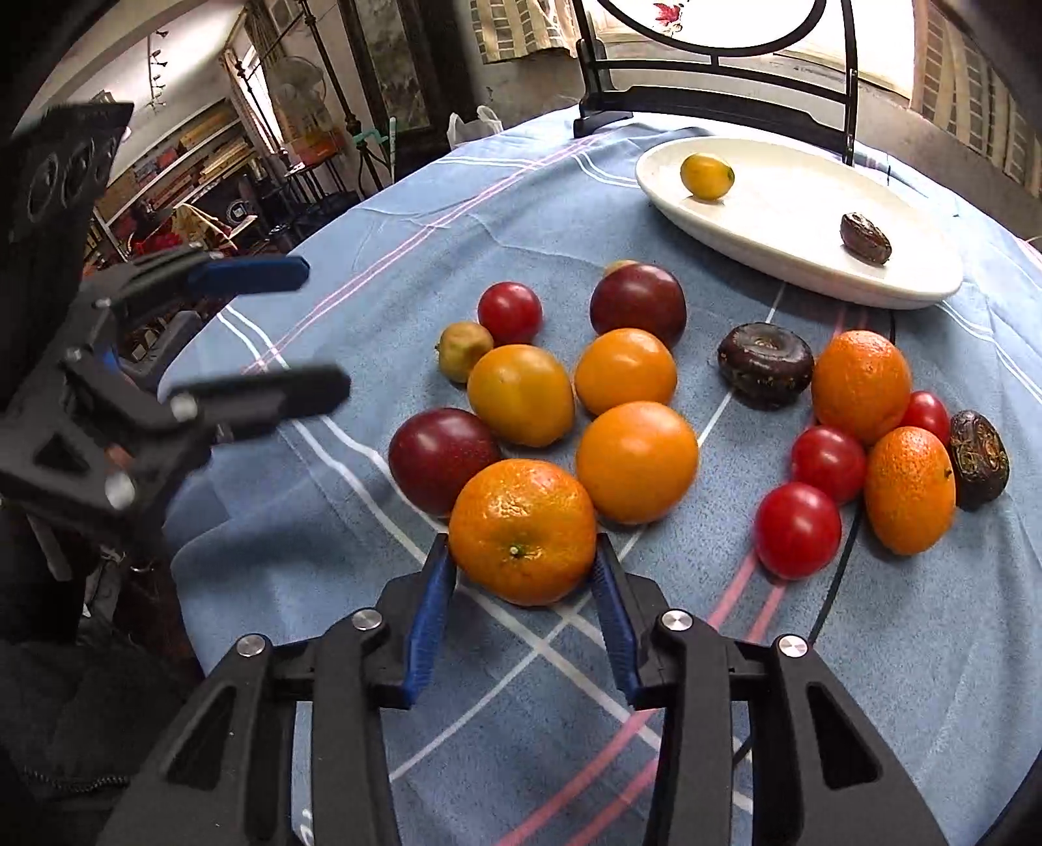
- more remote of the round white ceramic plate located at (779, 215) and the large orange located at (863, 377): The round white ceramic plate.
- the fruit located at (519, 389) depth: 138 millimetres.
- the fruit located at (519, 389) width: 41 millimetres.
